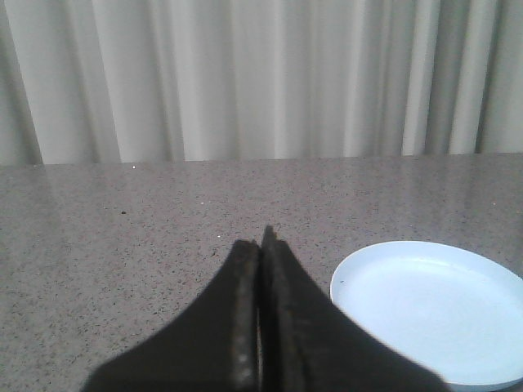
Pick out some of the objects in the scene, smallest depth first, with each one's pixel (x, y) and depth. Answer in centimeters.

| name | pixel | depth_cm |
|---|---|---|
| white plate | [455, 313] | 37.3 |
| white curtain | [82, 81] | 76.4 |

